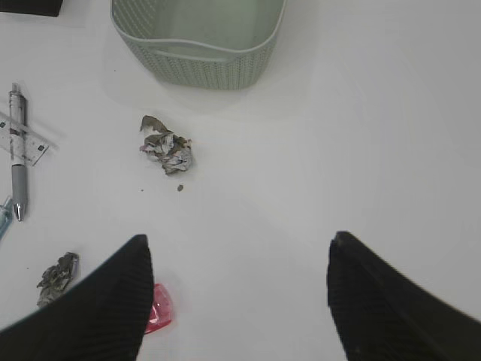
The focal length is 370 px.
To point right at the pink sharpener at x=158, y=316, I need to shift 7 centimetres to the left and 18 centimetres down.
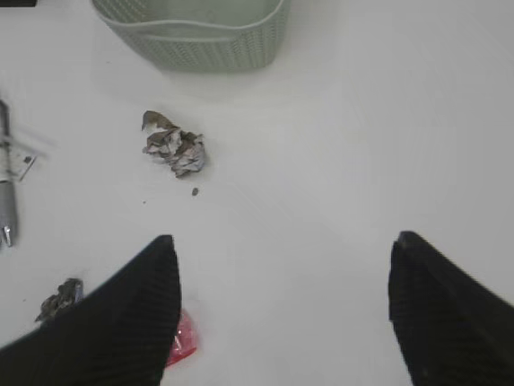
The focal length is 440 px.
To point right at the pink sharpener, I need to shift 7 centimetres to the left and 19 centimetres down.
